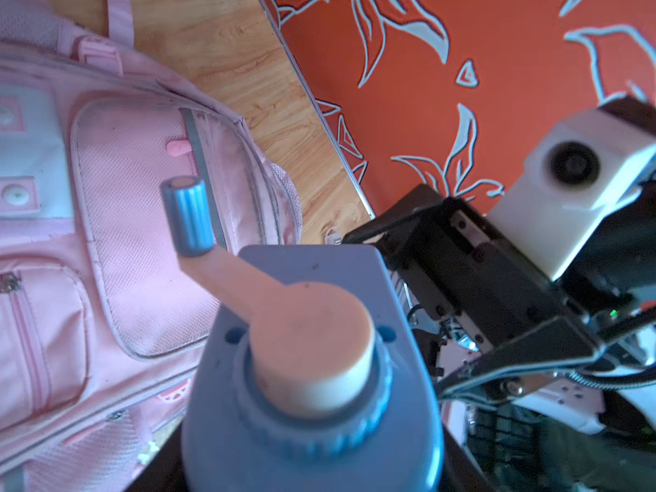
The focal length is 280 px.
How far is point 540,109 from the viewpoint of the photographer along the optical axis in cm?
47.8

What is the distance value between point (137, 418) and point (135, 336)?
77mm

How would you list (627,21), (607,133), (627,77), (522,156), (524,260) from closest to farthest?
(607,133) < (524,260) < (627,21) < (627,77) < (522,156)

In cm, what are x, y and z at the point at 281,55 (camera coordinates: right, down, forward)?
(-9.1, -34.2, 51.1)

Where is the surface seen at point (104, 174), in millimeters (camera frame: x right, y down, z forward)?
(-191, -57, 220)

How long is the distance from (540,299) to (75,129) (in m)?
0.35

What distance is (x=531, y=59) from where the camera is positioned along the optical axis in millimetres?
446

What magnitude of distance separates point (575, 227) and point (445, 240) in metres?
0.07

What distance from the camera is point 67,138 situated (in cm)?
21.0

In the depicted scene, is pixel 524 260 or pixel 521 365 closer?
pixel 521 365

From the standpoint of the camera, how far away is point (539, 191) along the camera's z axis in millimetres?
161

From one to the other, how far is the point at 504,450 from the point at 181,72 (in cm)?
230.0

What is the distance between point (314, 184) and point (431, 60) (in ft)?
0.96

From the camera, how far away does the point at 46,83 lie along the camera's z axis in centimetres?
20.6

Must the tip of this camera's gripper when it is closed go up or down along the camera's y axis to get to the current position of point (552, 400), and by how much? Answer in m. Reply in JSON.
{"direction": "down", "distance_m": 0.140}

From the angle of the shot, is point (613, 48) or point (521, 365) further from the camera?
point (613, 48)

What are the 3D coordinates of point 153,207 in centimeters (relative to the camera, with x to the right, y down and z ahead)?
(-15.9, -3.3, 23.9)

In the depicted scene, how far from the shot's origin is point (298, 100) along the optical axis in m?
0.53

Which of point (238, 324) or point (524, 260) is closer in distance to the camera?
point (238, 324)

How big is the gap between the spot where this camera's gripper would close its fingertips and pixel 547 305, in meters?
0.14

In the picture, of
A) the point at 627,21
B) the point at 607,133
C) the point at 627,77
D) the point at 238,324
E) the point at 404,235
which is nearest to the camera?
the point at 238,324

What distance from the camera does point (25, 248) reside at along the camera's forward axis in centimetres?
19.3

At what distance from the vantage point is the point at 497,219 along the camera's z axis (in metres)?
0.19

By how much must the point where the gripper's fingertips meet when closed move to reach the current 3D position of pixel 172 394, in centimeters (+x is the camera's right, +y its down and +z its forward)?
(-14.5, 8.7, 16.8)

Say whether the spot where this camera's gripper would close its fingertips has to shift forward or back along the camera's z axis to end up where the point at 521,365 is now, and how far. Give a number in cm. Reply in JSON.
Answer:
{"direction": "forward", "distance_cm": 3.9}

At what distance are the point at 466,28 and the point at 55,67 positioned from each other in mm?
550

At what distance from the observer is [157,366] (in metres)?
0.24
